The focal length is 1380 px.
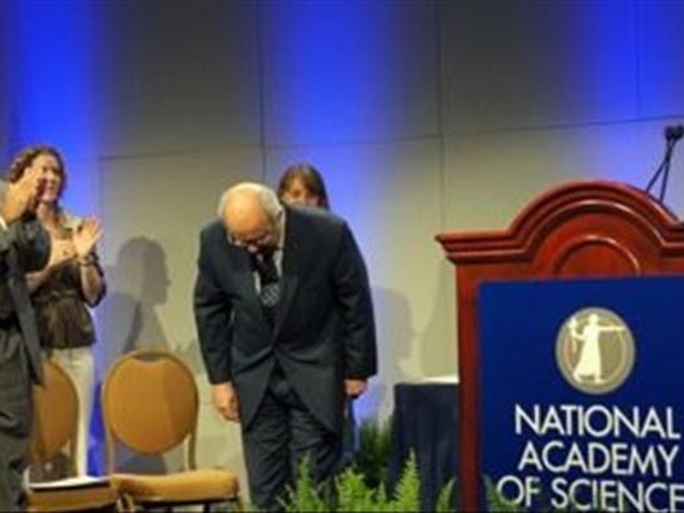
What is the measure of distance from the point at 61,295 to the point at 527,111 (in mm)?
2100

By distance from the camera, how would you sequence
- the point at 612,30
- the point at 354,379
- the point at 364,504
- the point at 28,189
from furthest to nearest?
1. the point at 612,30
2. the point at 354,379
3. the point at 28,189
4. the point at 364,504

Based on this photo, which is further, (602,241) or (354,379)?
(354,379)

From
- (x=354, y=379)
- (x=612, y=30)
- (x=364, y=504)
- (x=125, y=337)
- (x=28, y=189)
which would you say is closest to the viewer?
(x=364, y=504)

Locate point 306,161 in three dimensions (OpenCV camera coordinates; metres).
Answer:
(-0.16, -0.44, 6.36)

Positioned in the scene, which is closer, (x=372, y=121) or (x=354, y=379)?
(x=354, y=379)

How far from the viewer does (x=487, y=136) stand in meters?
5.91

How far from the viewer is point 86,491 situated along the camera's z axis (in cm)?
500

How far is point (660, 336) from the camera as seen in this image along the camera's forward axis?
2.42 metres

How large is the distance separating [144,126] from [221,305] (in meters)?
2.63

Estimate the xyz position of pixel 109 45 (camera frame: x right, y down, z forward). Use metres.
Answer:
(-1.14, -1.04, 6.78)

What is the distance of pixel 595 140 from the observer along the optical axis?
5659mm

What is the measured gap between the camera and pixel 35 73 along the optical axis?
23.0 ft

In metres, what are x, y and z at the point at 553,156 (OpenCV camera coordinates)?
(0.88, -0.42, 5.76)

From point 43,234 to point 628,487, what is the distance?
5.85ft

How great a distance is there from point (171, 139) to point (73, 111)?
1.95ft

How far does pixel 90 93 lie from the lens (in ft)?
22.4

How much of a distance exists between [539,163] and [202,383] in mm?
1932

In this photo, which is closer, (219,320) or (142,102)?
(219,320)

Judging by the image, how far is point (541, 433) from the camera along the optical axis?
256 centimetres

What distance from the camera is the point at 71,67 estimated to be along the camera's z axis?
689 cm

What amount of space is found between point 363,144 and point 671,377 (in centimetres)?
392

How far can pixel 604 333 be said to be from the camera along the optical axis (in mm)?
2478
